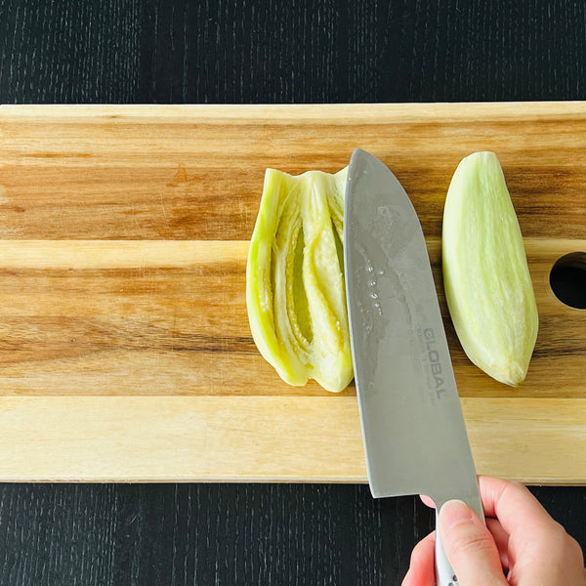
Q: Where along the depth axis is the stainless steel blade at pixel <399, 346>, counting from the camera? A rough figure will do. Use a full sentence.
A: Relative to the camera, the stainless steel blade at pixel <399, 346> sits at a depth of 43 cm.
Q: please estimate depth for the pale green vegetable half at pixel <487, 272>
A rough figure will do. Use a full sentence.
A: The range from the camera to the pale green vegetable half at pixel <487, 272> is 46 cm.
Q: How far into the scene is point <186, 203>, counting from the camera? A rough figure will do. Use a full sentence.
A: The camera is separated from point <186, 203> by 50 cm.
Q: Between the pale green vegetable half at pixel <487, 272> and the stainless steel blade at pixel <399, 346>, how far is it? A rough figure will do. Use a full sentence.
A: Measured in 3D, the distance from the stainless steel blade at pixel <399, 346> to the pale green vegetable half at pixel <487, 272> is 6 cm.
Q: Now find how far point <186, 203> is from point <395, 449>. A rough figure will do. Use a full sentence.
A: A string stretched from point <395, 449> to point <186, 203> would measure 18 cm.
